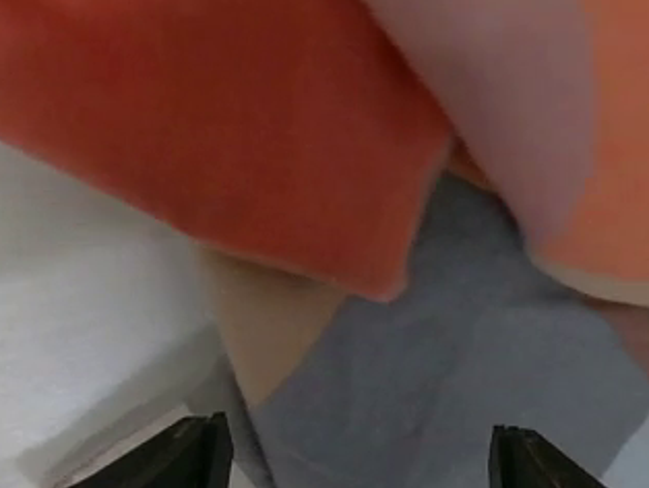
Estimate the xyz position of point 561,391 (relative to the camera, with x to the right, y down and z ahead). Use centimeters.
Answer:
(6.3, 3.9, 20.8)

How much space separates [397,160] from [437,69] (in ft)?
0.06

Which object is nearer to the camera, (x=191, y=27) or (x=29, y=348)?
(x=191, y=27)

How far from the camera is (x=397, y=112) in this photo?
160 mm

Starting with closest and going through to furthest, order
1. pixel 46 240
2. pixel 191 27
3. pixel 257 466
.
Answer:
pixel 191 27, pixel 46 240, pixel 257 466

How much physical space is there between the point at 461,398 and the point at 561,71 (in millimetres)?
81

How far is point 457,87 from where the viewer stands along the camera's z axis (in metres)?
0.15

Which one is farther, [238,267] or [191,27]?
[238,267]

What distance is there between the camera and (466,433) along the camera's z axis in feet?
0.65

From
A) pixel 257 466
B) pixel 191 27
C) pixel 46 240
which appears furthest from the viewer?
pixel 257 466

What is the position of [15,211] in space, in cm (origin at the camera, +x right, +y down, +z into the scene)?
(-6.1, -0.6, 16.9)

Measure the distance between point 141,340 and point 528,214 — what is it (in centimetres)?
9.0

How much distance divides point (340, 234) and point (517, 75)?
0.149 ft

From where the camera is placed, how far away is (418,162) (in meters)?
0.16

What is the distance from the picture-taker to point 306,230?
0.533 feet

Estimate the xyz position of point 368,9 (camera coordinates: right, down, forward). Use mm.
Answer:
(8, -43, 155)

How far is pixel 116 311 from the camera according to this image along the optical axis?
18.2 centimetres

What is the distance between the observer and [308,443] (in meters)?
0.18

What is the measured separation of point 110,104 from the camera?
0.490 feet

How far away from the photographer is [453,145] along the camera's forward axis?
169 mm

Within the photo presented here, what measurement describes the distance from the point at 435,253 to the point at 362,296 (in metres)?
0.02

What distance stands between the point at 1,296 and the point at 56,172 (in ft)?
0.09
